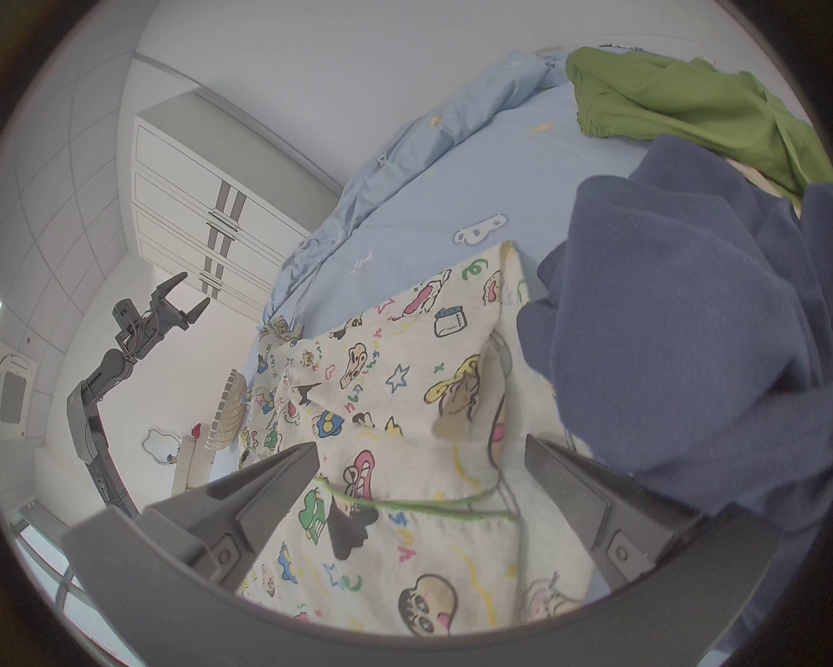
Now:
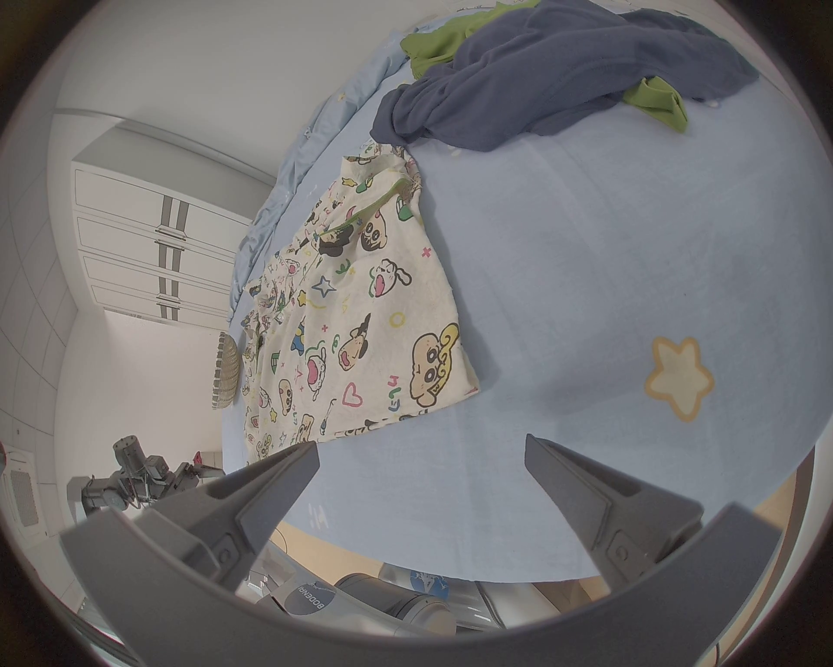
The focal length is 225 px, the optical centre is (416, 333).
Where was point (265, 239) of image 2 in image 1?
[308, 273]
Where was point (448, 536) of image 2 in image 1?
out of view
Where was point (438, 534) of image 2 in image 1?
out of view
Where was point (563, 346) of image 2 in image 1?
out of view
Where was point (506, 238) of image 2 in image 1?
out of view
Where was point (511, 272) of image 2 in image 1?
out of view
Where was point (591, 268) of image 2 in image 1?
out of view
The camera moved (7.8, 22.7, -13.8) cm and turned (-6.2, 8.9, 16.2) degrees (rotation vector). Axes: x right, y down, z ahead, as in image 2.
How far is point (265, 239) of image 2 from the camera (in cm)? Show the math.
In image 1: (308, 273)
Lens distortion: too large to triangulate
Depth by eye ≈ 75.8 cm
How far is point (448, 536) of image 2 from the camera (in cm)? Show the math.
In image 1: out of view, so can't triangulate
Depth by eye ≈ 11.0 cm
